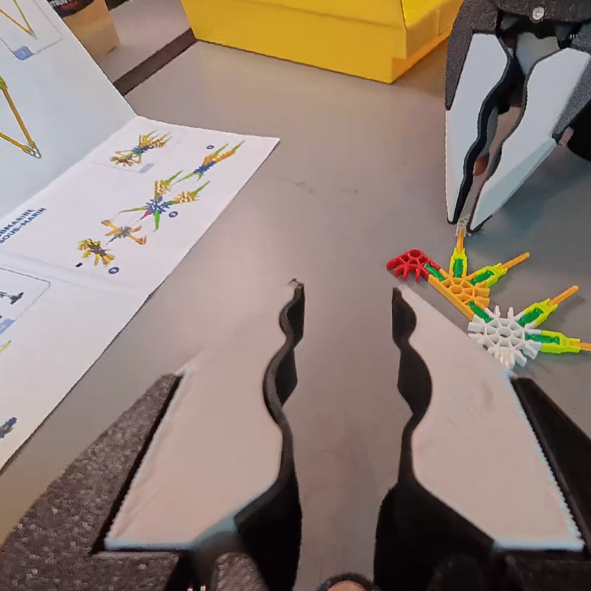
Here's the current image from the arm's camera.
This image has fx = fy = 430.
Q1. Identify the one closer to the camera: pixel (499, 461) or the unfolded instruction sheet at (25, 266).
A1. pixel (499, 461)

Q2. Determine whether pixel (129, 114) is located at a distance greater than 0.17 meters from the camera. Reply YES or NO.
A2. YES

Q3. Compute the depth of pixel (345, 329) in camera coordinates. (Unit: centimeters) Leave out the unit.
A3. 23.9

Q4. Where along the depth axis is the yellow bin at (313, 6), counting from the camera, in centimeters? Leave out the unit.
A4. 43.1

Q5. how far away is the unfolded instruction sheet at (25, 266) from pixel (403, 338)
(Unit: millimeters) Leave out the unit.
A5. 278

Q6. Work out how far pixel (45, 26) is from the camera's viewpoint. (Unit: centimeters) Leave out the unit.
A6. 38.5

